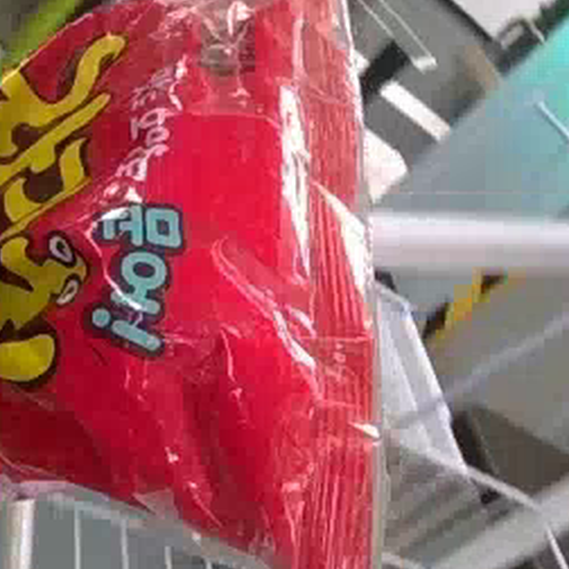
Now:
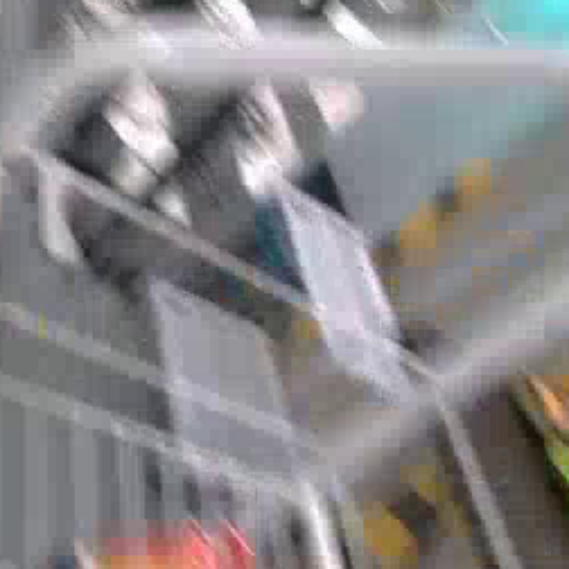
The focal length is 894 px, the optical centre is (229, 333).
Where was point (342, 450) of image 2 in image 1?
out of view
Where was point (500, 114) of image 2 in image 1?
[550, 191]
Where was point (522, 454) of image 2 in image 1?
out of view
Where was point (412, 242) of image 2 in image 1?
[460, 315]
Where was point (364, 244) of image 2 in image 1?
[413, 317]
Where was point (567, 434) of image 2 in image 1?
out of view
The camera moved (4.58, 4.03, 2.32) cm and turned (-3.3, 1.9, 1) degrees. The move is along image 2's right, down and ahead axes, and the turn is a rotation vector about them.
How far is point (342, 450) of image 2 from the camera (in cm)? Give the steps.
In image 1: out of view, so can't triangulate
Estimated depth: about 47.5 cm
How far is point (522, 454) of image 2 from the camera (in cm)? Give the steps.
In image 1: out of view, so can't triangulate
Estimated depth: about 121.0 cm
